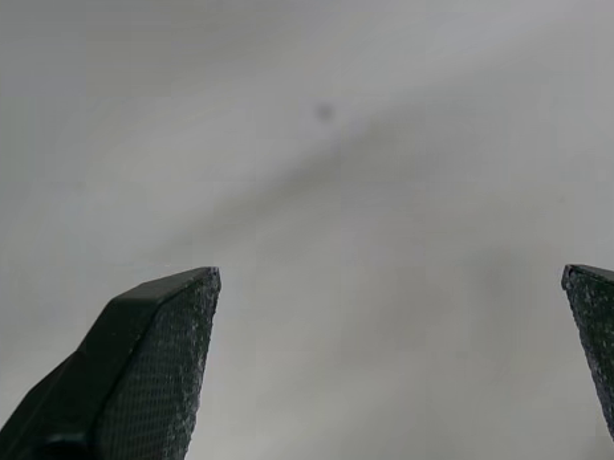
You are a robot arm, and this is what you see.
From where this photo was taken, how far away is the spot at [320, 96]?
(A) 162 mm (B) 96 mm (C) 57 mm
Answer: A
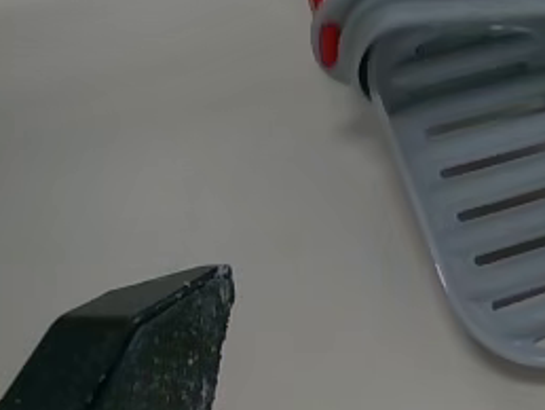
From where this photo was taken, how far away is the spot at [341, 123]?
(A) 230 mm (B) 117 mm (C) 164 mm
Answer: A
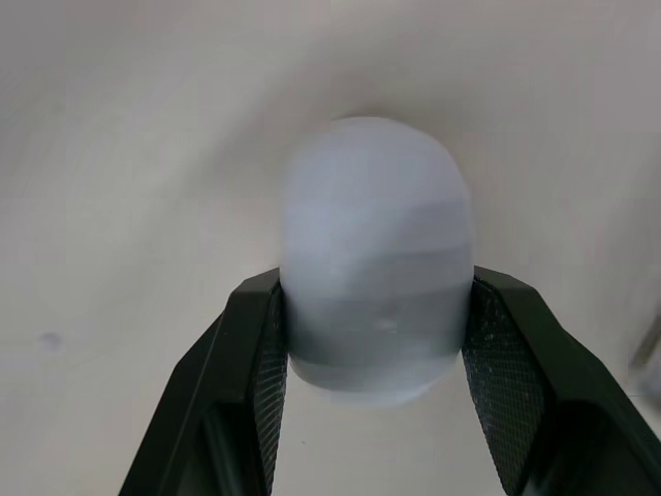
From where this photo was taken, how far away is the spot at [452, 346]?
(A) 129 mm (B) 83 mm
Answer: B
